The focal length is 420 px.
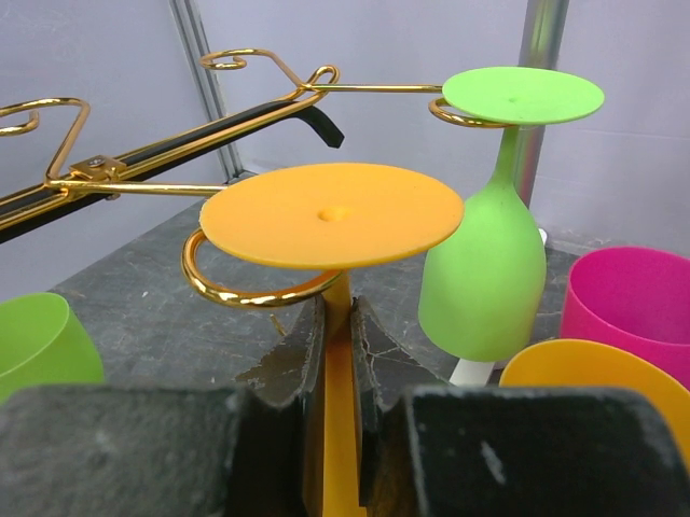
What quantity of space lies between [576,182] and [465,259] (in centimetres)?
31.5

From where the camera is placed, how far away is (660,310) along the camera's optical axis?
0.268 metres

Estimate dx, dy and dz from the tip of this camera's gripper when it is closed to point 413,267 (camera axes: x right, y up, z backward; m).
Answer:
(0.089, 0.007, -0.387)

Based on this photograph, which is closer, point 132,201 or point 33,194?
point 33,194

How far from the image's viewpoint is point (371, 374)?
0.081 meters

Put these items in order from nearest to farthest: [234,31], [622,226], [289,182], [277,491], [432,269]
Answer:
[277,491] < [289,182] < [432,269] < [622,226] < [234,31]

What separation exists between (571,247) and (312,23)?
0.457m

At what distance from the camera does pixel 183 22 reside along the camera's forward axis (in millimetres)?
717

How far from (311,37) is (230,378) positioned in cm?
47.4

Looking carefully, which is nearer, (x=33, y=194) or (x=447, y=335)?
(x=33, y=194)

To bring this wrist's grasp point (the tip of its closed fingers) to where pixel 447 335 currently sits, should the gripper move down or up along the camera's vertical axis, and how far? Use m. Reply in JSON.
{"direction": "down", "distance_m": 0.031}

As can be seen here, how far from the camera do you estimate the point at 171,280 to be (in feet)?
1.915

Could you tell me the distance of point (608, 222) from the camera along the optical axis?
0.477m

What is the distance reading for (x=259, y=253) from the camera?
0.318ft

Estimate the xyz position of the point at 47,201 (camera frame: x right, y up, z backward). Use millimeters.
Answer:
(-117, 23, -164)

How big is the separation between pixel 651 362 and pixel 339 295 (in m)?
0.184

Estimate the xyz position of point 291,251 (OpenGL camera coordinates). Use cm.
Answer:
(-1.2, 0.2, -9.8)

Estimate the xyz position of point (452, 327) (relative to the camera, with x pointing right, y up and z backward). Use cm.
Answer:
(6.7, -4.2, -26.2)

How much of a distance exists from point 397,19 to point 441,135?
14.8 centimetres

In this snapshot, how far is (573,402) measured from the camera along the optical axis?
34mm

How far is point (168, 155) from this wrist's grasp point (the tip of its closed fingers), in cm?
11.4

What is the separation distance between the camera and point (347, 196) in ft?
0.406

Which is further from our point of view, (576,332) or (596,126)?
(596,126)

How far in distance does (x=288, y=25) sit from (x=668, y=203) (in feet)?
1.756

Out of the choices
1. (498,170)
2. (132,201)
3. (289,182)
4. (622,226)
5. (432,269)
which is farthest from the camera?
(132,201)

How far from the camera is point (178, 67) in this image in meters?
0.750

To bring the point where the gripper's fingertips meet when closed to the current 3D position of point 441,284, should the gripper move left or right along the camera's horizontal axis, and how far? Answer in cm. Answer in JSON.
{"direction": "right", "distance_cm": 6.1}
